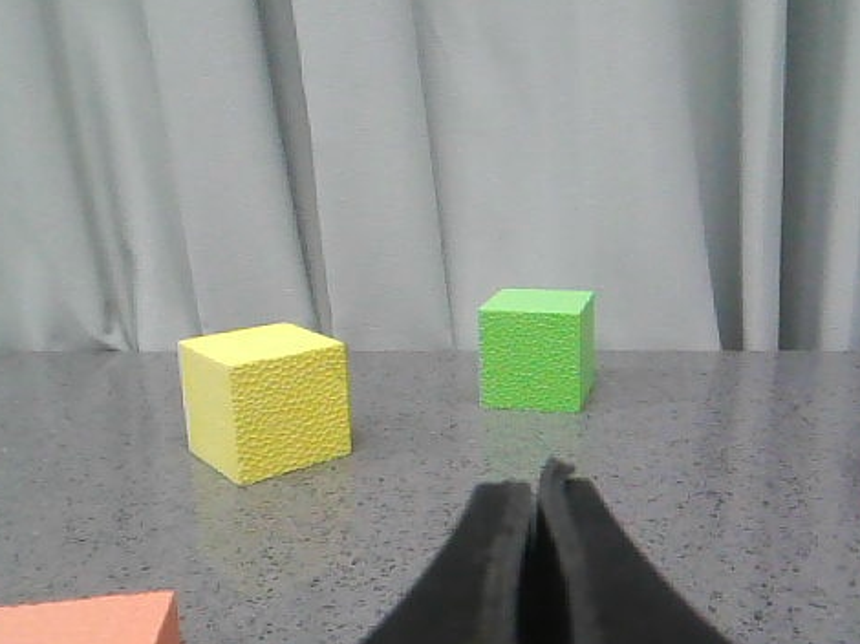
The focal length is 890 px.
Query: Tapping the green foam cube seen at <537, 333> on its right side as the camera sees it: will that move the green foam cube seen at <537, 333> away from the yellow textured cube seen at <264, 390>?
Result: no
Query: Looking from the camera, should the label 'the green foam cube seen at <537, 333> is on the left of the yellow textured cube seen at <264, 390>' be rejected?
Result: yes
